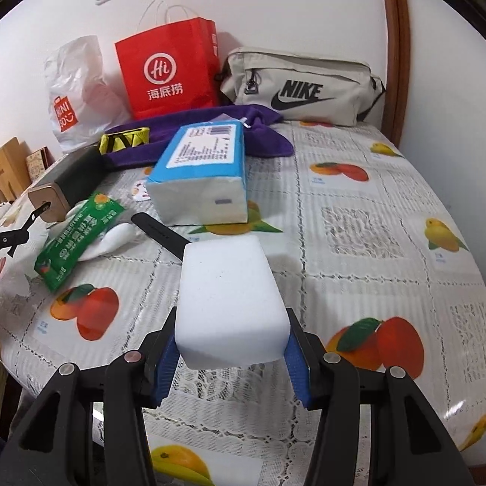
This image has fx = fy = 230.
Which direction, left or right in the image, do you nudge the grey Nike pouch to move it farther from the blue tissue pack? Right.
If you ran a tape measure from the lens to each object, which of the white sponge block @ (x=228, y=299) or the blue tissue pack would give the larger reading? The blue tissue pack.
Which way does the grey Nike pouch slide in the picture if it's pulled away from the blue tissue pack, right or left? Right.
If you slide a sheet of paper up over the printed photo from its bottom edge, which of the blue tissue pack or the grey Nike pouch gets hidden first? The blue tissue pack.
